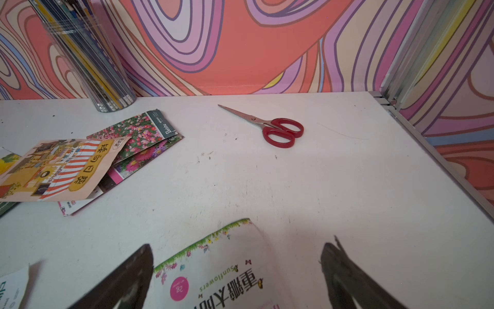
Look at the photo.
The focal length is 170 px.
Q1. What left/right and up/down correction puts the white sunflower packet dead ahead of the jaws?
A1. left 1.1 cm, then down 6.7 cm

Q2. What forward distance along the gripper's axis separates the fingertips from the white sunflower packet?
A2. 3.4 cm

